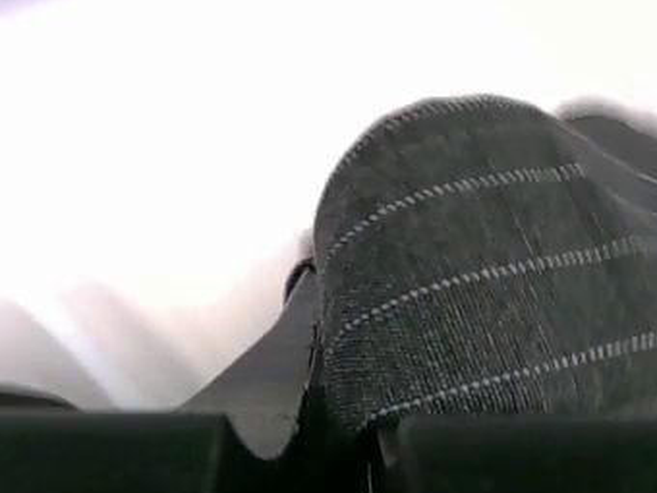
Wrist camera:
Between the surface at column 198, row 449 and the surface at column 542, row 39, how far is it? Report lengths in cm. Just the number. 68
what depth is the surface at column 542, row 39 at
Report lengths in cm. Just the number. 65
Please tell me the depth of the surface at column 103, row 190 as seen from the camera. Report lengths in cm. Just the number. 57
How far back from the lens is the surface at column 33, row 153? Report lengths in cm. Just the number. 58
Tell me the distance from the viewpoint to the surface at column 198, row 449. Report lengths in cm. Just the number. 4
